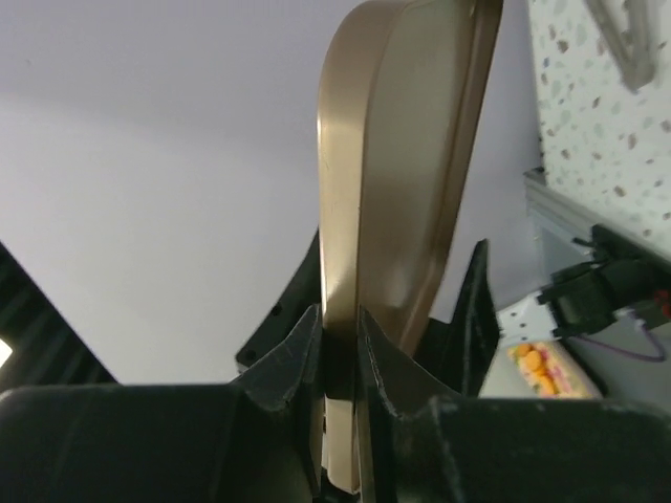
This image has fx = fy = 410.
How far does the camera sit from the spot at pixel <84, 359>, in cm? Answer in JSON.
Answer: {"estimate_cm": 262.7}
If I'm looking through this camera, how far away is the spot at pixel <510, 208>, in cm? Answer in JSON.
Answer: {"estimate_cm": 81.4}
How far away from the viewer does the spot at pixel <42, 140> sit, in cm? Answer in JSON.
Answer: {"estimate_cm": 62.6}
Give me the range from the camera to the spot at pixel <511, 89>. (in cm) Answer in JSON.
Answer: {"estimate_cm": 69.5}
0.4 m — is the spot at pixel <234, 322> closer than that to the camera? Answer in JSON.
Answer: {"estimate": false}
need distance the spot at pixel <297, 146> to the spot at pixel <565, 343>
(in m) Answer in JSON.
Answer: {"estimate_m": 0.695}
